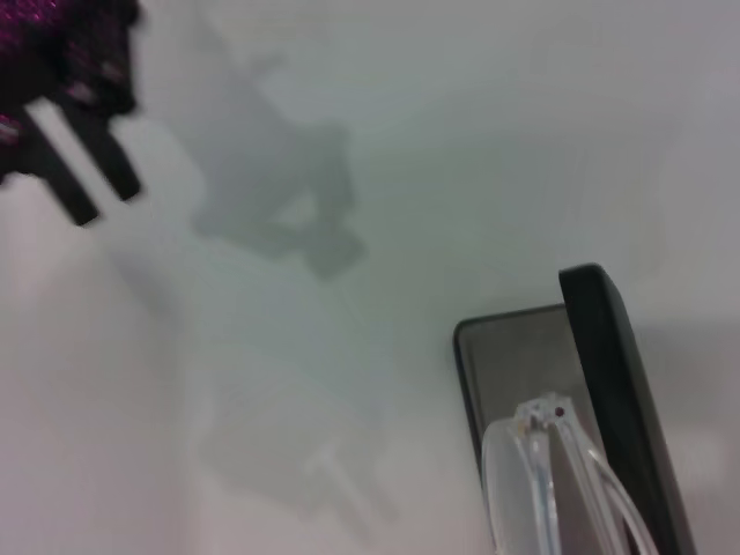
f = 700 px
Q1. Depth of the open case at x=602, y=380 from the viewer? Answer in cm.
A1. 26.2

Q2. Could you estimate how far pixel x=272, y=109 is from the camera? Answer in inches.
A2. 15.5

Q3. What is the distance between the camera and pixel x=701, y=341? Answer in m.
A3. 0.343

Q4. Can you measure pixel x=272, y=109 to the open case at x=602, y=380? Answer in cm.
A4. 23.7

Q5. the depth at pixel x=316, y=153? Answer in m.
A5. 0.384

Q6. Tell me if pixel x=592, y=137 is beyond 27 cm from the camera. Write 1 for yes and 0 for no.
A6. 1

